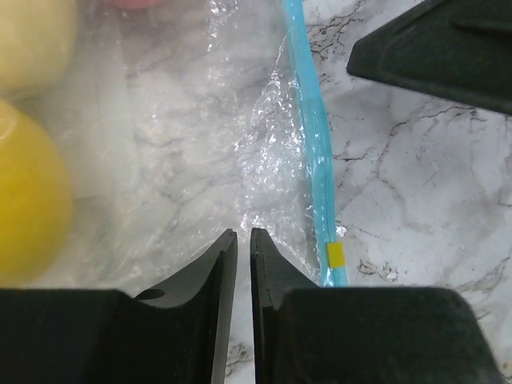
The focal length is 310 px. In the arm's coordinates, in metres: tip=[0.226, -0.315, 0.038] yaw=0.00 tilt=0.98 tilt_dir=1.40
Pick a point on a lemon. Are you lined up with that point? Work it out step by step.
Lemon: pixel (36, 200)
Where the gripper would land if it went straight down: (234, 233)
Offset right in the picture ≈ -0.076 m
Offset up in the picture ≈ 0.014 m
Picture right, in the arm's axes = (cos(yaw), sin(yaw)) = (cos(0.00), sin(0.00)) = (1.000, 0.000)
Picture up, in the arm's axes = (-sin(yaw), cos(yaw)) = (0.000, 1.000)
Move = offset right * picture right + offset up * picture up = -0.076 * (1.000, 0.000) + 0.014 * (0.000, 1.000) = (-0.076, 0.014) m
Target = tip + move = (0.226, -0.315) + (-0.076, 0.014) = (0.150, -0.301) m
Length of the move = sqrt((-0.076)^2 + 0.014^2) = 0.077 m
Lined up (within 0.02 m)? 0.077 >= 0.02, so no
